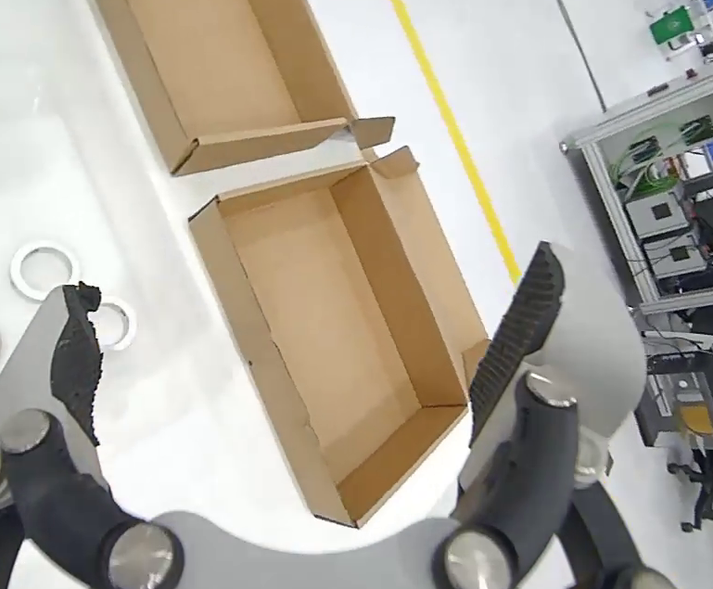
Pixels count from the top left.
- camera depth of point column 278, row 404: 0.42 m
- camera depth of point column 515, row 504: 0.07 m
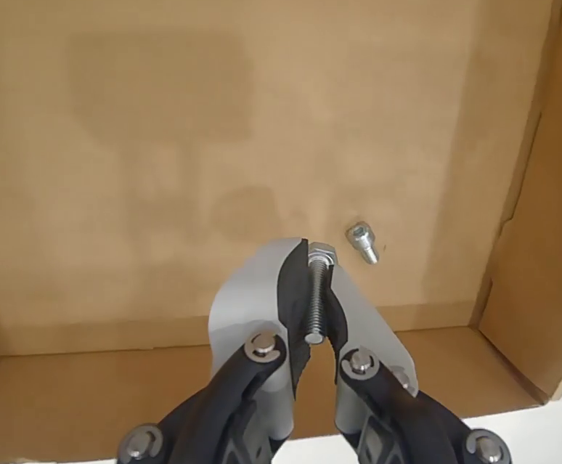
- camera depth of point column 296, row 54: 0.15 m
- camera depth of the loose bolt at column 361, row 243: 0.17 m
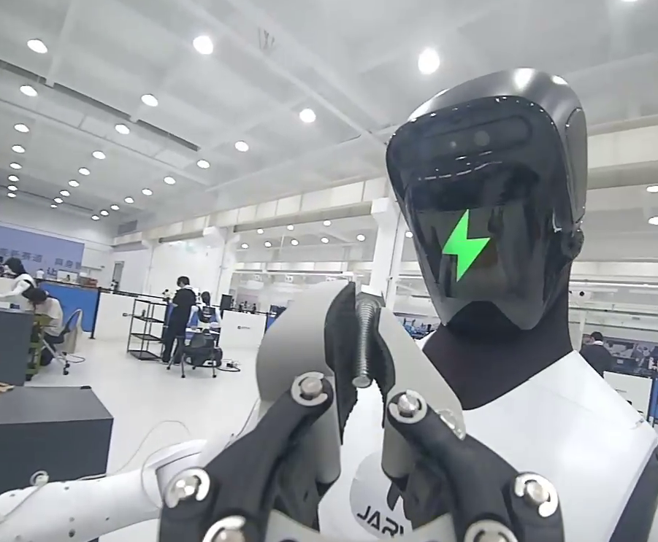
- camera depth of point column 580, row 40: 3.92 m
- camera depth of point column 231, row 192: 8.46 m
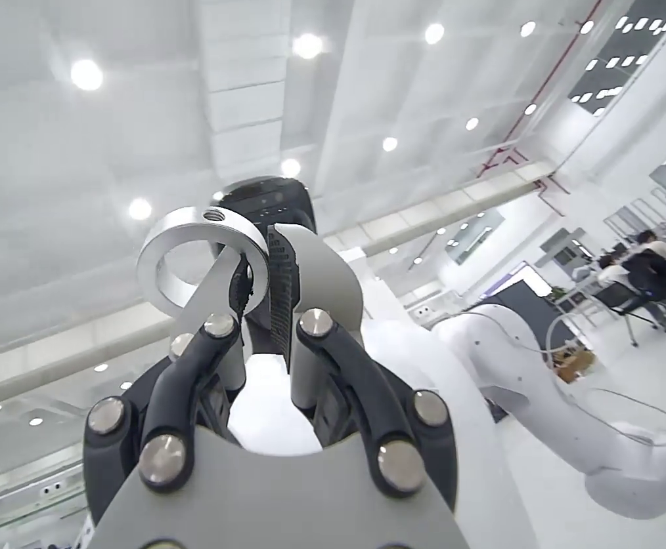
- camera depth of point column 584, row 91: 5.96 m
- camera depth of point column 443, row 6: 3.85 m
